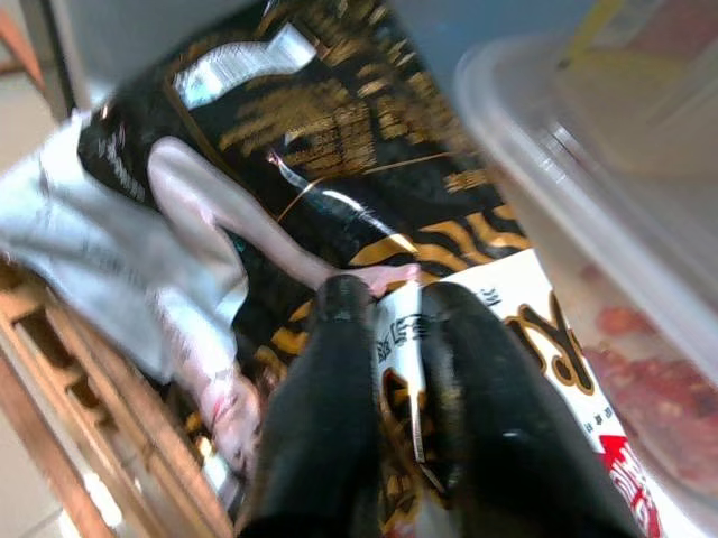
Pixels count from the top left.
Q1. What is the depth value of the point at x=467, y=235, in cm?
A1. 10.6cm.

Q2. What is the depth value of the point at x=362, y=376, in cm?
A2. 6.3cm.

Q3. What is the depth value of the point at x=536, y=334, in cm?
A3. 9.8cm.

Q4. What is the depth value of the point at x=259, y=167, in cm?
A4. 11.4cm.

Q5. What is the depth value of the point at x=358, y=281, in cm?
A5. 9.6cm.

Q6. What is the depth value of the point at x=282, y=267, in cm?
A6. 12.0cm.

